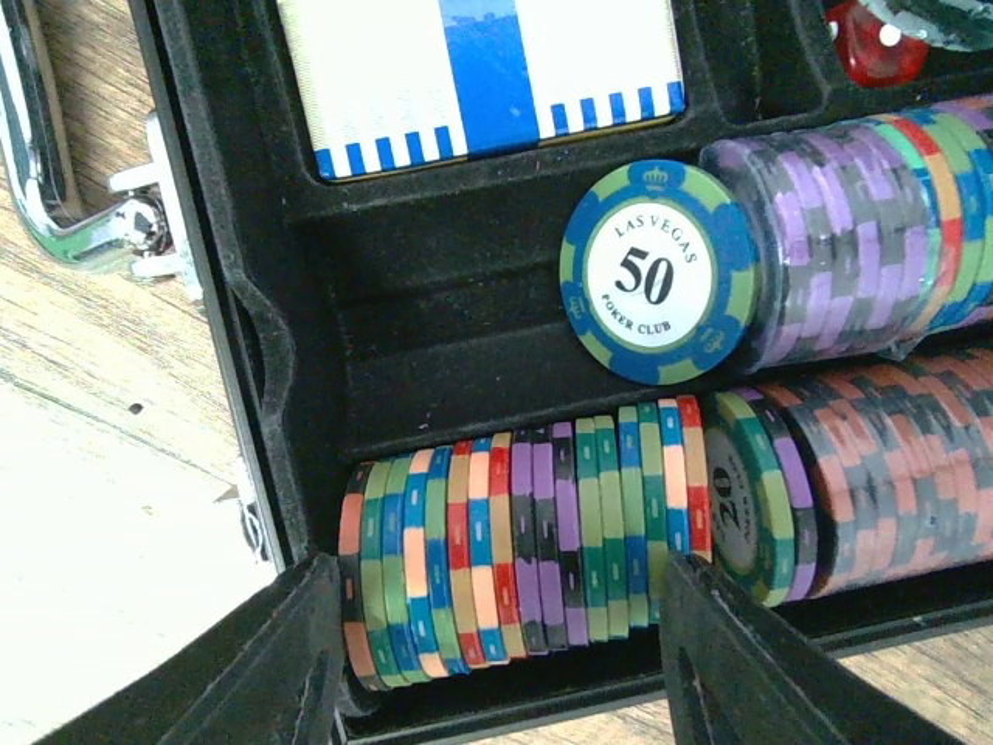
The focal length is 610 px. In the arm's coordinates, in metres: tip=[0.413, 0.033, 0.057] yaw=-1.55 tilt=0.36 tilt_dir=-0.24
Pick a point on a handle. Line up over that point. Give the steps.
Handle: at (101, 241)
Where the gripper would land: (503, 591)
Gap right in the picture ~ -0.069 m
Gap up in the picture ~ 0.056 m
Picture right, in the arm's axes = (cos(yaw), sin(yaw)) = (cos(-1.55), sin(-1.55)) = (0.021, -1.000)
Picture up, in the arm's axes = (-sin(yaw), cos(yaw)) = (1.000, 0.021)
Move = gap right * picture right + gap up * picture up = -0.069 * (0.021, -1.000) + 0.056 * (1.000, 0.021) = (0.055, 0.070) m
Target = tip + move = (0.413, 0.033) + (0.055, 0.070) = (0.468, 0.103) m
Distance to move = sqrt(0.055**2 + 0.070**2) = 0.089 m
Lined up to begin with (within 0.02 m)? 0.089 >= 0.02, so no
